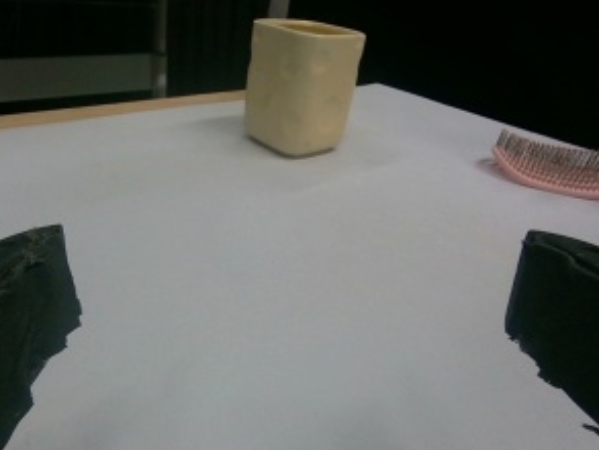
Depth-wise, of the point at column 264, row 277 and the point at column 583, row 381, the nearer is the point at column 583, row 381.
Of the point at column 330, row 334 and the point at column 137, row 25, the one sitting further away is the point at column 137, row 25.
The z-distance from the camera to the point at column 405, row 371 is 21 cm.
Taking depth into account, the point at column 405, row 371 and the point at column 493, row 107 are 103 cm apart.
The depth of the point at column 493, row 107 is 110 cm.
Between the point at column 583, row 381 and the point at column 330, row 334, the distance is 15 cm.
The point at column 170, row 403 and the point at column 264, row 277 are 10 cm apart.
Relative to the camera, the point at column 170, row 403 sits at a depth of 17 cm.
